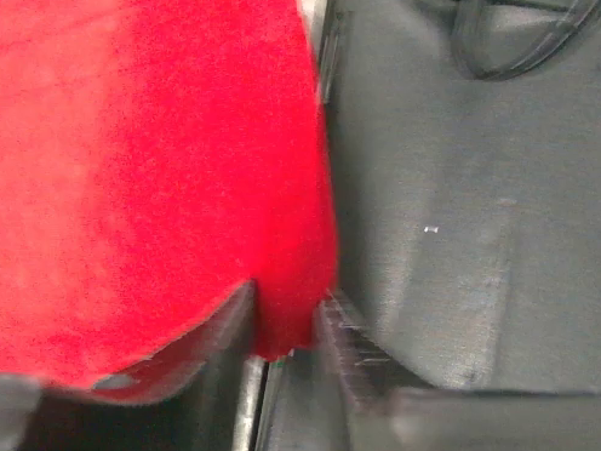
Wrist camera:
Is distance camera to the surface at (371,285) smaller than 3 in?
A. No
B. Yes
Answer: A. No
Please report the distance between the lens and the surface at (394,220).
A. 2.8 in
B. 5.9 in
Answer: B. 5.9 in
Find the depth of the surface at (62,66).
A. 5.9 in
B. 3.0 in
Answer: A. 5.9 in
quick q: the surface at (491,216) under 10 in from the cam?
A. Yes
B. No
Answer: A. Yes
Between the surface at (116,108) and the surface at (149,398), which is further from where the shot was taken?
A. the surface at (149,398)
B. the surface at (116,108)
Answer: B. the surface at (116,108)
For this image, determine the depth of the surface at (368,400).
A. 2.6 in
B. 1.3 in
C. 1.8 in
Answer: A. 2.6 in
